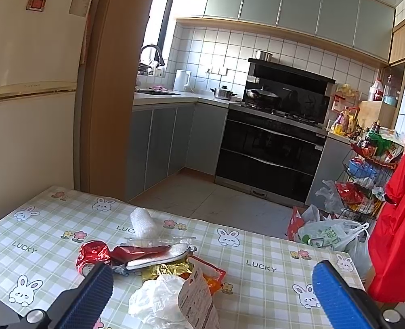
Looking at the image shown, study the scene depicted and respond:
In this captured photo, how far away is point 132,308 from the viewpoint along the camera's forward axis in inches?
16.11

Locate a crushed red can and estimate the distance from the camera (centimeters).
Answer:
(93,252), 54.8 centimeters

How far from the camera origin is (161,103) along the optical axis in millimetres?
1731

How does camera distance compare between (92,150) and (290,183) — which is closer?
(92,150)

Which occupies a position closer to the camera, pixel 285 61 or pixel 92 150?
pixel 92 150

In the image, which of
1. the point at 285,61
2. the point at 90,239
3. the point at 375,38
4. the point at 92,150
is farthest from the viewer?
the point at 285,61

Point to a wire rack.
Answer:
(366, 171)

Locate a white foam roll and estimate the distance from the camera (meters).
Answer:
[143, 221], 0.718 meters

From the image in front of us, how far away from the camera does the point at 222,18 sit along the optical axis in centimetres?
224.9

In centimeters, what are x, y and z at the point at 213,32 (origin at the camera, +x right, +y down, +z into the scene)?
(11.1, -156.7, 264.4)

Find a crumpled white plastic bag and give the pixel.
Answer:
[159,302]

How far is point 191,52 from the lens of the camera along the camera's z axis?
2.799 m

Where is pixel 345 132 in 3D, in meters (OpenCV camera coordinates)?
(1.269, -0.325, 1.966)

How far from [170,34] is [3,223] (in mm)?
2654

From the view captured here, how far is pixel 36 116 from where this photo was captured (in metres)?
0.779

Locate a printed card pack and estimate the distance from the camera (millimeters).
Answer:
(199, 308), 413 millimeters

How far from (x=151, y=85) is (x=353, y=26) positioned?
217.2cm

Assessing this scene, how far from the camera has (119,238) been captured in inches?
27.32

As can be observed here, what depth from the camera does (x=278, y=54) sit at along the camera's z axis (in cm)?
245.6

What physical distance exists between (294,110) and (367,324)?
102.04 inches

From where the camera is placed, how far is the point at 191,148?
8.087 feet

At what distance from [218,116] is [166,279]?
1978 millimetres
